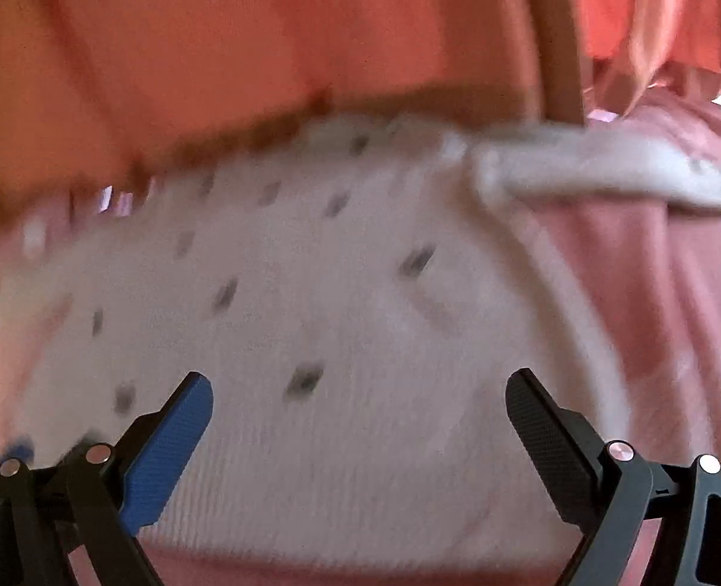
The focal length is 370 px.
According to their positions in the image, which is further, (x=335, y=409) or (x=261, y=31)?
(x=261, y=31)

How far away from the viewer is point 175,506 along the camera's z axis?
0.541 feet

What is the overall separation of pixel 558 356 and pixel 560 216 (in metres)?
0.136

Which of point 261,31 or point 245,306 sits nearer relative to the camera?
point 245,306

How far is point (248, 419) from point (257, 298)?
106mm

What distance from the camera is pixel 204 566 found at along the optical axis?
14.4cm

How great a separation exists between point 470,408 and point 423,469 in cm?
3.8

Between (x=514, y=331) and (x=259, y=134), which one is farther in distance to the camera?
(x=259, y=134)

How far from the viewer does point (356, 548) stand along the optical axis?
0.135m

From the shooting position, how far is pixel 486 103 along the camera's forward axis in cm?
36.3

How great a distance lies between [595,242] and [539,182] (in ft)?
0.262

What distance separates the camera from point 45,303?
0.390 meters

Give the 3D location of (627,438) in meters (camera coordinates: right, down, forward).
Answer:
(0.130, 0.074, 0.132)

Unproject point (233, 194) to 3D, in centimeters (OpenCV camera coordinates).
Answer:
(-15.9, -12.2, 42.5)

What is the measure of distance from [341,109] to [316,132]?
45mm

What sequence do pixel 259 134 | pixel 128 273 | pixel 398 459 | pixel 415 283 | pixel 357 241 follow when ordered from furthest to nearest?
pixel 259 134 > pixel 128 273 > pixel 357 241 > pixel 415 283 > pixel 398 459

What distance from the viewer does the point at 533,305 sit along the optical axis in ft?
0.652

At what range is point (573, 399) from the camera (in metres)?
0.150

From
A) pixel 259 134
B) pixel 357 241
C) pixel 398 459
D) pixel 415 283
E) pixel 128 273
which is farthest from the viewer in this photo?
pixel 259 134

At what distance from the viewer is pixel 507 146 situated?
342 mm

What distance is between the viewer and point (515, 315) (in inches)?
7.80

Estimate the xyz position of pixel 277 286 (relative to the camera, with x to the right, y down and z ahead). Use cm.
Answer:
(-6.5, -0.5, 28.0)

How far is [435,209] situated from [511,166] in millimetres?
92
